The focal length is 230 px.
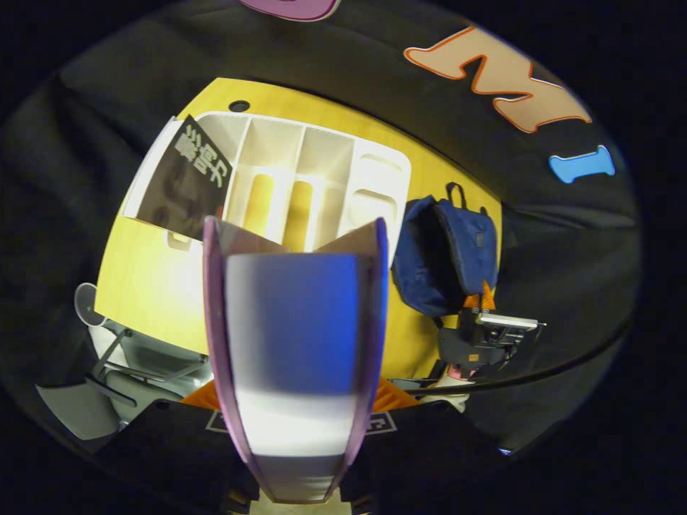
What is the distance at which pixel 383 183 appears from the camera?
0.342 m

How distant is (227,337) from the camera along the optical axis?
0.169 ft

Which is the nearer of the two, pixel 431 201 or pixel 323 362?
pixel 323 362

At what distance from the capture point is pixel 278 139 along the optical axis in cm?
32.0

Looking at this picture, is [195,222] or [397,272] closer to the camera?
[195,222]

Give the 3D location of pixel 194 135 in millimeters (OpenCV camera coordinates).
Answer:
(-180, -182, 207)

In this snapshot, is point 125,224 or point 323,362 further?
point 125,224

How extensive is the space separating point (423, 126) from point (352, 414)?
0.670 m

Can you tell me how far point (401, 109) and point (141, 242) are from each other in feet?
2.291

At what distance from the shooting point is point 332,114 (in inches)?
19.97

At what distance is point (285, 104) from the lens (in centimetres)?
46.0

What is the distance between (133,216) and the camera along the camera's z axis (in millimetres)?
152

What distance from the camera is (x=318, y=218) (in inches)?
19.42

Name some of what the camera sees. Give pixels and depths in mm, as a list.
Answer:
- book [293,322]: 53 mm
- table [157,287]: 348 mm
- bookshelf [273,154]: 374 mm

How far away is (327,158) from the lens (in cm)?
38.6

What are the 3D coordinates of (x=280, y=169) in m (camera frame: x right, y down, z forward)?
(-0.124, -0.212, 0.435)

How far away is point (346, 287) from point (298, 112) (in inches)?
24.02

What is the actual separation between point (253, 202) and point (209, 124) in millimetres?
210
